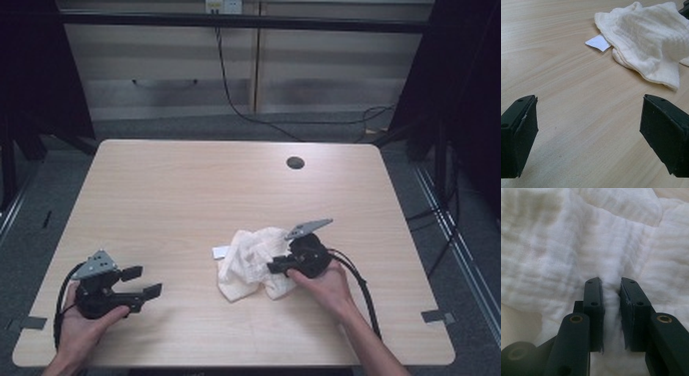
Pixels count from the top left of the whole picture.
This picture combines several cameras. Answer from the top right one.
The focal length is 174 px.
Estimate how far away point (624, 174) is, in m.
0.14
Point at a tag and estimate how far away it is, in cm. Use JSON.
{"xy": [597, 43], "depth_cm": 24.6}
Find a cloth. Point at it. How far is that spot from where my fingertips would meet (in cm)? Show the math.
Where the fingertips would meet: at (587, 107), depth ≈ 11.4 cm
Cloth: at (650, 44), depth ≈ 22.4 cm
Ahead = object depth − fingertip depth = 22.4 − 11.4 = 11.0 cm
Right of the fingertips ≈ 9.1 cm
Down from the fingertips ≈ -7.4 cm
Total distance = √(ahead² + right² + down²) = √(11.0² + 9.1² + (-7.4)²) = 16.1 cm
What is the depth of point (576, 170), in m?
0.13
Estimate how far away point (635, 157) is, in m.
0.15
